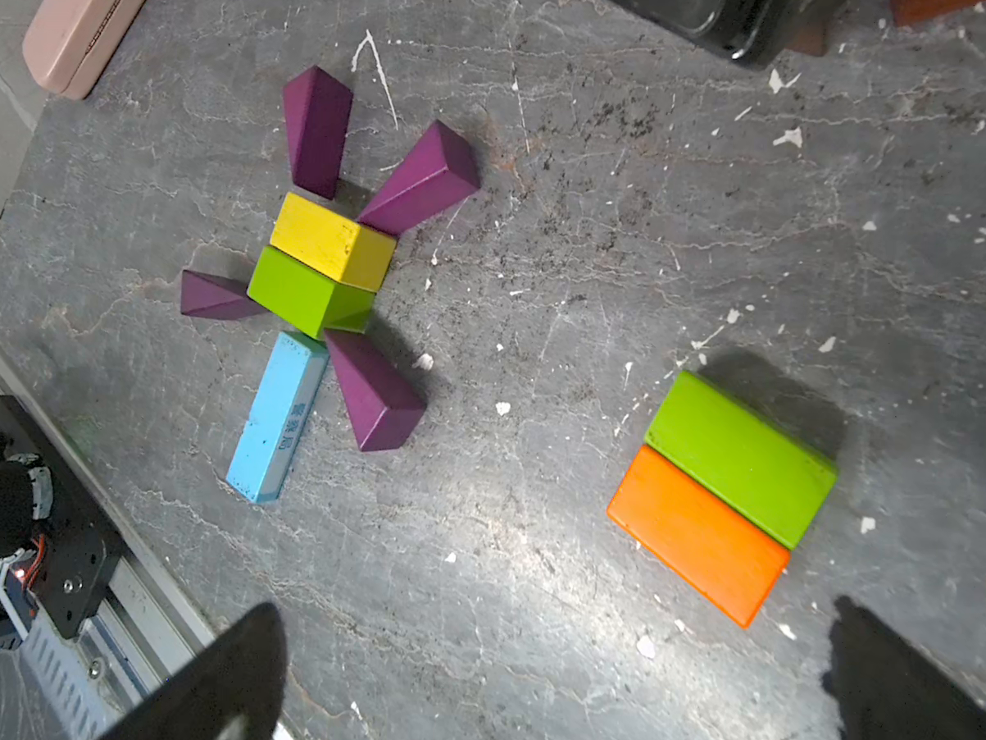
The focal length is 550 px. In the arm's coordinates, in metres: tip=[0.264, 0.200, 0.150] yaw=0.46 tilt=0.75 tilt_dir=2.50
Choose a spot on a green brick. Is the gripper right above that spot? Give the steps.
Green brick: at (308, 292)
Where the gripper would land: (691, 528)
Offset right in the picture ≈ -0.191 m
Offset up in the picture ≈ 0.095 m
Picture right, in the arm's axes = (cos(yaw), sin(yaw)) = (cos(0.46), sin(0.46)) = (0.896, 0.444)
Picture up, in the arm's axes = (-sin(yaw), cos(yaw)) = (-0.444, 0.896)
Move = offset right × picture right + offset up × picture up = -0.191 × (0.896, 0.444) + 0.095 × (-0.444, 0.896) = (-0.213, 0.000) m
Goal = tip + move = (0.264, 0.200) + (-0.213, 0.000) = (0.051, 0.200) m
Length of the move = √((-0.213)² + 0.000²) = 0.213 m
Lined up (within 0.02 m)? 0.213 ≥ 0.02, so no
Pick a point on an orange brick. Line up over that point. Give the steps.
Orange brick: at (695, 534)
Where the gripper would land: (691, 528)
Offset right in the picture ≈ 0.001 m
Offset up in the picture ≈ -0.002 m
Picture right, in the arm's axes = (cos(yaw), sin(yaw)) = (cos(0.46), sin(0.46)) = (0.896, 0.444)
Picture up, in the arm's axes = (-sin(yaw), cos(yaw)) = (-0.444, 0.896)
Move = offset right × picture right + offset up × picture up = 0.001 × (0.896, 0.444) + (-0.002) × (-0.444, 0.896) = (0.002, -0.001) m
Goal = tip + move = (0.264, 0.200) + (0.002, -0.001) = (0.266, 0.199) m
Length of the move = √(0.002² + (-0.001)²) = 0.002 m
Already lined up (within 0.02 m)? 0.002 < 0.02, so yes
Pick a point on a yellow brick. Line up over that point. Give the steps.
Yellow brick: at (332, 243)
Where the gripper would land: (691, 528)
Offset right in the picture ≈ -0.176 m
Offset up in the picture ≈ 0.117 m
Picture right, in the arm's axes = (cos(yaw), sin(yaw)) = (cos(0.46), sin(0.46)) = (0.896, 0.444)
Picture up, in the arm's axes = (-sin(yaw), cos(yaw)) = (-0.444, 0.896)
Move = offset right × picture right + offset up × picture up = -0.176 × (0.896, 0.444) + 0.117 × (-0.444, 0.896) = (-0.210, 0.027) m
Goal = tip + move = (0.264, 0.200) + (-0.210, 0.027) = (0.054, 0.227) m
Length of the move = √((-0.210)² + 0.027²) = 0.212 m
Already lined up (within 0.02 m)? 0.212 ≥ 0.02, so no
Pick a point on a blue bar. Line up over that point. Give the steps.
Blue bar: at (279, 417)
Where the gripper would land: (691, 528)
Offset right in the picture ≈ -0.224 m
Offset up in the picture ≈ 0.036 m
Picture right, in the arm's axes = (cos(yaw), sin(yaw)) = (cos(0.46), sin(0.46)) = (0.896, 0.444)
Picture up, in the arm's axes = (-sin(yaw), cos(yaw)) = (-0.444, 0.896)
Move = offset right × picture right + offset up × picture up = -0.224 × (0.896, 0.444) + 0.036 × (-0.444, 0.896) = (-0.217, -0.067) m
Goal = tip + move = (0.264, 0.200) + (-0.217, -0.067) = (0.047, 0.133) m
Length of the move = √((-0.217)² + (-0.067)²) = 0.227 m
Already lined up (within 0.02 m)? 0.227 ≥ 0.02, so no
